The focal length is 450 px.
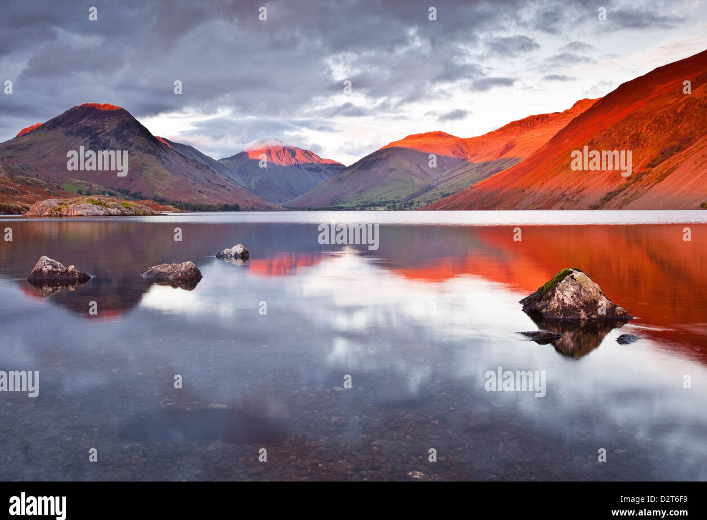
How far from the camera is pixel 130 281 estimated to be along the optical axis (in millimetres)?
31286

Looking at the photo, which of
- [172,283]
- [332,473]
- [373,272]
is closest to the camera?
[332,473]

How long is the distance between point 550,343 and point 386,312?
7899mm

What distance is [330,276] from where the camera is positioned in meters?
35.0

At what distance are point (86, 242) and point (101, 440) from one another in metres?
66.6

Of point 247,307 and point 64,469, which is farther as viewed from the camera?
point 247,307

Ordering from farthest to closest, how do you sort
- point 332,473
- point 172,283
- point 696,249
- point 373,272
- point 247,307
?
point 696,249 → point 373,272 → point 172,283 → point 247,307 → point 332,473

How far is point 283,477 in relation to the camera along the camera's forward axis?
7.96m

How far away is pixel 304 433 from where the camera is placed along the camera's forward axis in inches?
379

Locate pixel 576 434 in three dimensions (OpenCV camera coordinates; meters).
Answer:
(4.69, 3.68, 9.54)

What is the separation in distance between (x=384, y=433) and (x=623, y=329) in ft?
45.9

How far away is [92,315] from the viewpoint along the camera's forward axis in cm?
2101

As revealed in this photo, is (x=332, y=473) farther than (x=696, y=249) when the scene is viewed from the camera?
No

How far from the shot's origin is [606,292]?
2675 centimetres

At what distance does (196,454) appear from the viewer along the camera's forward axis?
8734mm

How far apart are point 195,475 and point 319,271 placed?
99.6 feet

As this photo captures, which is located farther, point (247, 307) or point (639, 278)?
point (639, 278)

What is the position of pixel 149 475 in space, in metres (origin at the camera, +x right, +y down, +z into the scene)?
(-3.67, 3.86, 8.06)

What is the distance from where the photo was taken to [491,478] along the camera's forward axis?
802cm

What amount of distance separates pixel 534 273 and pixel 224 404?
2880 centimetres

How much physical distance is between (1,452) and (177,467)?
12.0 ft

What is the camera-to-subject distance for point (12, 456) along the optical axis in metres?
8.57

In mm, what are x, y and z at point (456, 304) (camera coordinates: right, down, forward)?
(5413, 2321, 23791)
